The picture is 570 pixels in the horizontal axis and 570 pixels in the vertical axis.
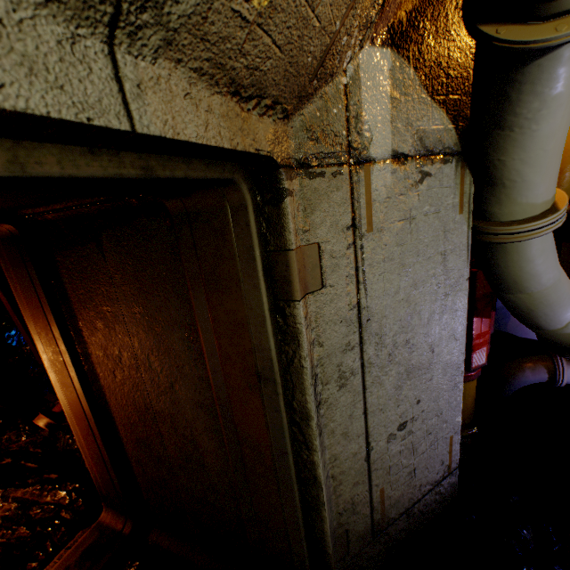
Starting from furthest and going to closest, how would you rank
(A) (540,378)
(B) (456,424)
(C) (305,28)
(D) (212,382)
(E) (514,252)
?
(A) (540,378) → (B) (456,424) → (E) (514,252) → (D) (212,382) → (C) (305,28)

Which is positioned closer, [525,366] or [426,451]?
[426,451]

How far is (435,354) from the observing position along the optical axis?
164 cm

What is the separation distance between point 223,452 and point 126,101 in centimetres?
162

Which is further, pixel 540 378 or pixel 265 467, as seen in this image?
pixel 540 378

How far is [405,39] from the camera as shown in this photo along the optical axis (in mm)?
1122

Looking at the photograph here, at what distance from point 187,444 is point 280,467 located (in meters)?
0.65

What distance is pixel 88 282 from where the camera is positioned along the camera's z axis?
1.54 metres

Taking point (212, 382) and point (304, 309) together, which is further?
point (212, 382)

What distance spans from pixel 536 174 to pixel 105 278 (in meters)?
2.13

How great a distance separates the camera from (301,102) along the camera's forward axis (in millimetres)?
931

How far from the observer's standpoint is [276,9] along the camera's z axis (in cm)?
59

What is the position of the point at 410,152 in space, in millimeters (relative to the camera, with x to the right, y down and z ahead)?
(548, -580, 1249)

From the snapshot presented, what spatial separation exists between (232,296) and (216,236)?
23cm

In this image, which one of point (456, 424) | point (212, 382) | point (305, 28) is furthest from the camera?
point (456, 424)

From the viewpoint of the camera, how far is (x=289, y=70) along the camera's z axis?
767 mm

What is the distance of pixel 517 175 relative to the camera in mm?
1320

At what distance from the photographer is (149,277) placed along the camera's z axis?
133cm

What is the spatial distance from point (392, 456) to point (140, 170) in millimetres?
1844

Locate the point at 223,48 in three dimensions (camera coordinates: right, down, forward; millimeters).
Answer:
(-120, -457, 551)

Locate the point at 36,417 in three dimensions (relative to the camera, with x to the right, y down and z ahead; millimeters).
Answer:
(-2944, 1564, 3371)

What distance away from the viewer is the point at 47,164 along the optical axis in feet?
1.40

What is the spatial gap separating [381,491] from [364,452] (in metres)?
0.37
